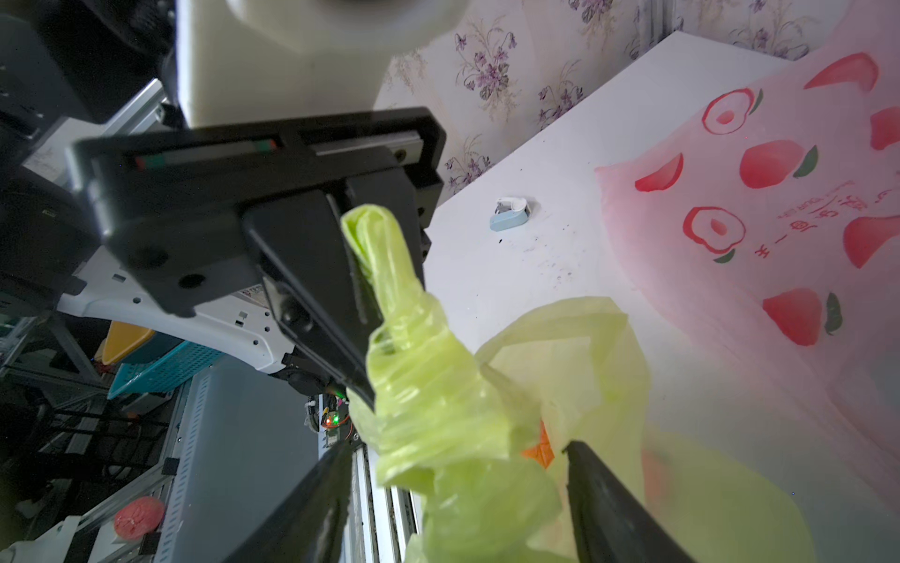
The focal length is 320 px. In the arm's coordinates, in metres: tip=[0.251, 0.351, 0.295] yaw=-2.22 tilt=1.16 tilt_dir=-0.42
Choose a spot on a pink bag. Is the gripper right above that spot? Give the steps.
Pink bag: pixel (751, 217)
Spot straight below the gripper: (591, 509)
Error right in the picture ≈ 0.232 m
Error up in the picture ≈ 0.253 m
Picture right, in the arm's axes = (cos(yaw), sin(yaw)) = (cos(-2.22), sin(-2.22)) = (-0.605, -0.797)
Picture up, in the arm's axes = (-sin(yaw), cos(yaw)) = (0.797, -0.605)
Move = error right × picture right + error up × picture up = 0.232 × (-0.605, -0.797) + 0.253 × (0.797, -0.605) = (0.061, -0.338) m
New position = tip + move = (0.251, 0.351) + (0.061, -0.338) = (0.312, 0.013) m
Length of the move = √(0.061² + (-0.338)²) = 0.343 m
Lined up (within 0.02 m)? 0.343 ≥ 0.02, so no
